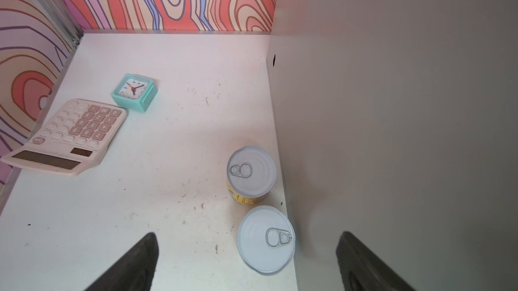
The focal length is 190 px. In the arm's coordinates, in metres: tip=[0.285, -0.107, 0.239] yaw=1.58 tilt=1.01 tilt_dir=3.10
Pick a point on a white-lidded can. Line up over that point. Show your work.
White-lidded can: pixel (265, 233)
Spot straight below the gripper: (231, 256)
Gap right in the image ≈ 0.041 m
Gap up in the image ≈ 0.023 m
Image right, in the arm's axes = (cos(yaw), sin(yaw)) = (cos(1.58), sin(1.58)) = (-0.009, 1.000)
Image up, in the arm's axes = (-sin(yaw), cos(yaw)) = (-1.000, -0.009)
Move = gap right × image right + gap up × image up = 0.041 × (-0.009, 1.000) + 0.023 × (-1.000, -0.009) = (-0.023, 0.041) m
New position = tip + move = (0.285, -0.107) + (-0.023, 0.041) = (0.262, -0.066) m
Distance to move = √((-0.023)² + 0.041²) = 0.047 m
Lined up to begin with (within 0.02 m)? 0.047 ≥ 0.02, so no
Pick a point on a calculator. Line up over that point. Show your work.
Calculator: pixel (66, 148)
Spot straight below the gripper: (231, 256)
Gap right in the image ≈ -0.279 m
Gap up in the image ≈ 0.147 m
Image right, in the arm's axes = (cos(yaw), sin(yaw)) = (cos(1.58), sin(1.58)) = (-0.009, 1.000)
Image up, in the arm's axes = (-sin(yaw), cos(yaw)) = (-1.000, -0.009)
Move = gap right × image right + gap up × image up = -0.279 × (-0.009, 1.000) + 0.147 × (-1.000, -0.009) = (-0.144, -0.280) m
New position = tip + move = (0.285, -0.107) + (-0.144, -0.280) = (0.141, -0.387) m
Distance to move = √((-0.144)² + (-0.280)²) = 0.315 m
Lined up to begin with (within 0.02 m)? 0.315 ≥ 0.02, so no
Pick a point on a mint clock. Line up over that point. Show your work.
Mint clock: pixel (134, 93)
Spot straight below the gripper: (231, 256)
Gap right in the image ≈ -0.201 m
Gap up in the image ≈ 0.259 m
Image right, in the arm's axes = (cos(yaw), sin(yaw)) = (cos(1.58), sin(1.58)) = (-0.009, 1.000)
Image up, in the arm's axes = (-sin(yaw), cos(yaw)) = (-1.000, -0.009)
Move = gap right × image right + gap up × image up = -0.201 × (-0.009, 1.000) + 0.259 × (-1.000, -0.009) = (-0.257, -0.203) m
New position = tip + move = (0.285, -0.107) + (-0.257, -0.203) = (0.028, -0.310) m
Distance to move = √((-0.257)² + (-0.203)²) = 0.328 m
Lined up to begin with (within 0.02 m)? 0.328 ≥ 0.02, so no
